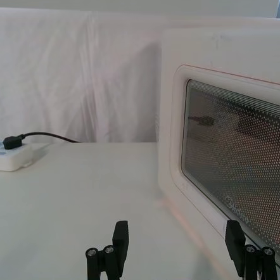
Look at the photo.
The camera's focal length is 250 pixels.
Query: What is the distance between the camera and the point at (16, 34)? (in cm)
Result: about 61.4cm
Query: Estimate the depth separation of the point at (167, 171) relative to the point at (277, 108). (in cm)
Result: about 20.6cm
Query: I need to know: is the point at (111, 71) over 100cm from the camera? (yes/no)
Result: no
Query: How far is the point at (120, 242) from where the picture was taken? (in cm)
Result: about 16.1cm
